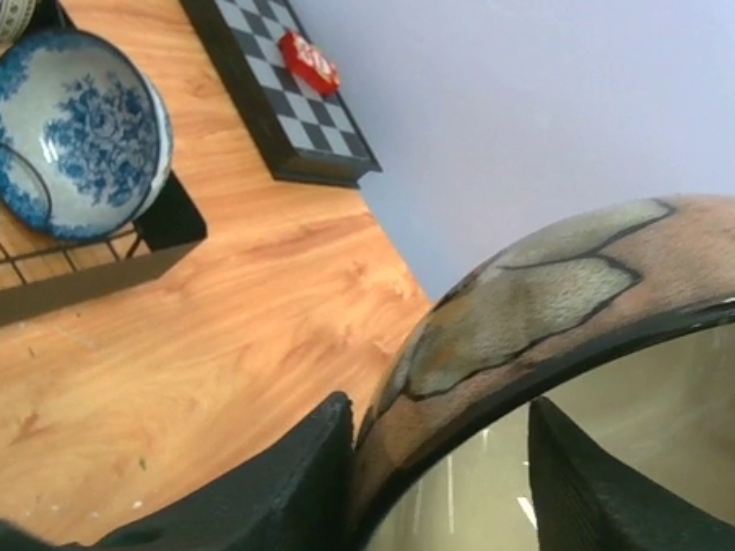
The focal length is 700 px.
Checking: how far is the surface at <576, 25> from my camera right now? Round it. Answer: roughly 29in
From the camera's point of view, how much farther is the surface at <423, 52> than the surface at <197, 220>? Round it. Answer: roughly 14in
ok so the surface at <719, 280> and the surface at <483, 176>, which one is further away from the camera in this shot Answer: the surface at <483, 176>
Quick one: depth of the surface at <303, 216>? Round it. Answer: roughly 28in
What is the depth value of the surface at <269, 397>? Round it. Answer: roughly 21in
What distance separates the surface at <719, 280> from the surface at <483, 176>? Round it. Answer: roughly 29in
